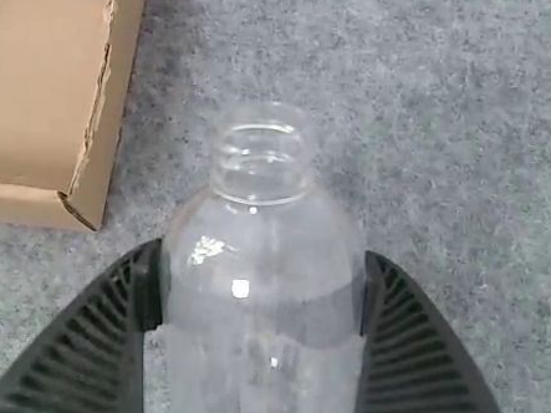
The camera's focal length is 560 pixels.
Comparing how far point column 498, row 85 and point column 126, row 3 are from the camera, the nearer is point column 126, row 3.
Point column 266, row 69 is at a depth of 27cm.
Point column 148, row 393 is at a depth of 21cm.
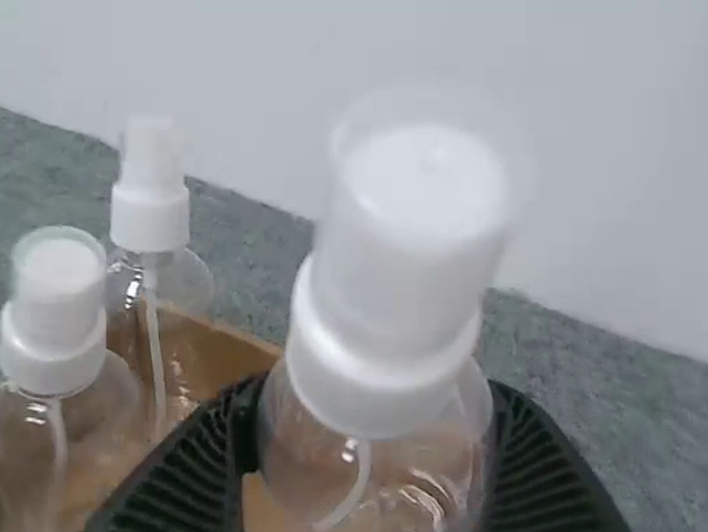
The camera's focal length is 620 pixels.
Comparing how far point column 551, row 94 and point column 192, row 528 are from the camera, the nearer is point column 192, row 528.
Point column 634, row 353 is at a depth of 39cm.
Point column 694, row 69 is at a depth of 31cm.
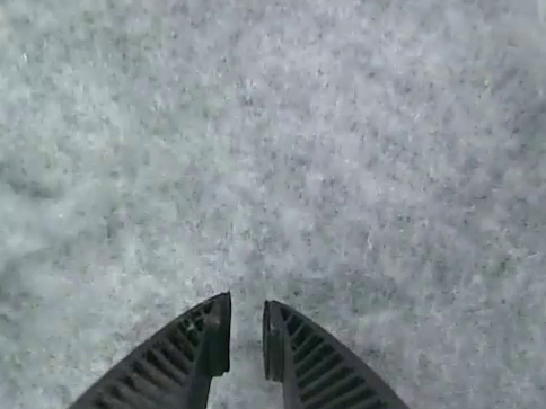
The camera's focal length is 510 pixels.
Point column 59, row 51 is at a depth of 16cm.
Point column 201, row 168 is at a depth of 16cm.
